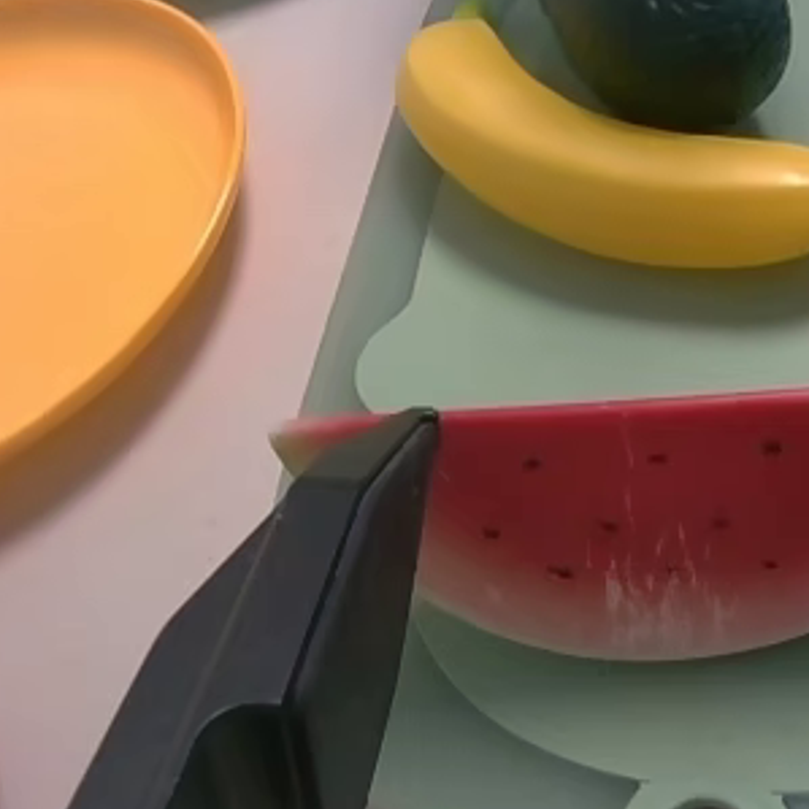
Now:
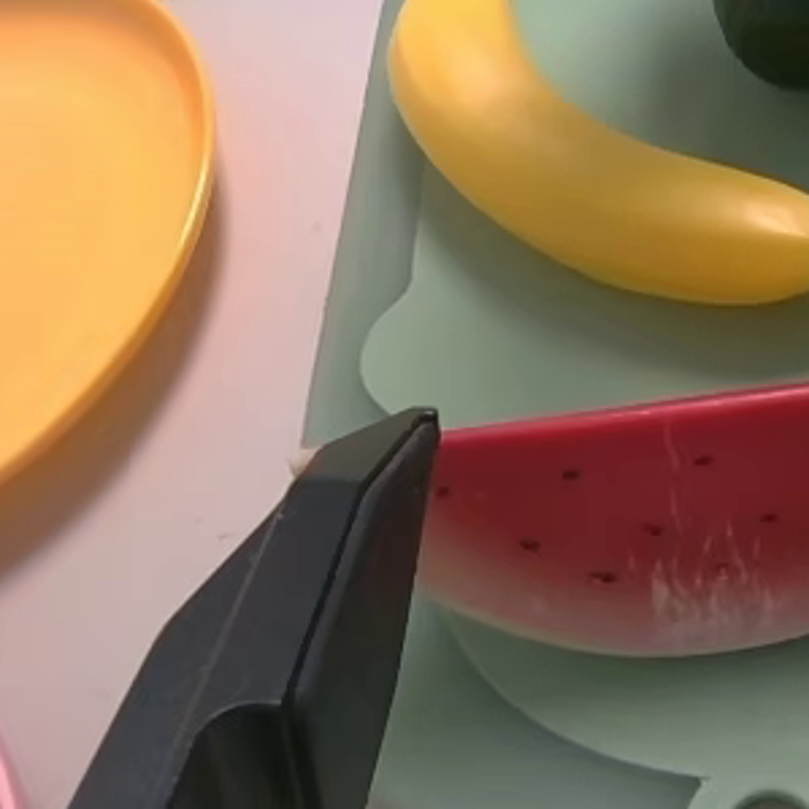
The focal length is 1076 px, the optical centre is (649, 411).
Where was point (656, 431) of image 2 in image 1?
[613, 425]
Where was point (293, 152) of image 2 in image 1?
[316, 176]
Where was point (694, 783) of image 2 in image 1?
[633, 787]
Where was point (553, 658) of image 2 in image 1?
[510, 657]
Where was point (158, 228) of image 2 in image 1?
[181, 236]
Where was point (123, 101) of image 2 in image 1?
[163, 119]
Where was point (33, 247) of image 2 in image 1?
[63, 247]
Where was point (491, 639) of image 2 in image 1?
[452, 635]
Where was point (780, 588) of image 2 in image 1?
[729, 596]
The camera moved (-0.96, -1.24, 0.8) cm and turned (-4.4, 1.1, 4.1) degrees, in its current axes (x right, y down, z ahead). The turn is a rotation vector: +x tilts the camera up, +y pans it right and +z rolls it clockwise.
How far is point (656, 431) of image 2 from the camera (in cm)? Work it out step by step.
Same point in image 1: (613, 425)
Lens distortion: small
With the camera's turn undone = (613, 425) rotated by (4.4, -1.1, -4.1) degrees = (590, 346)
Parallax in y = 346 - 431 = -85 px
Pixels from centre = 346 - 411 = -65 px
Depth = (focal length * move down - pixels from centre * move ahead) / parallax = (1076 * (-1.24) - (-65) * 0.8) / (-85) = (-1334.24 - (-52)) / (-85) = -1282.24 / (-85) = 15.1 cm
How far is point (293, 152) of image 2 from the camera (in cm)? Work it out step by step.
Same point in image 1: (316, 176)
Lens distortion: small
With the camera's turn undone = (316, 176) rotated by (4.4, -1.1, -4.1) degrees = (267, 112)
Parallax in y = 112 - 152 = -40 px
Pixels from centre = 112 - 411 = -299 px
Depth = (focal length * move down - pixels from centre * move ahead) / parallax = (1076 * (-1.24) - (-299) * 0.8) / (-40) = (-1334.24 - (-239.2)) / (-40) = -1095.04 / (-40) = 27.4 cm
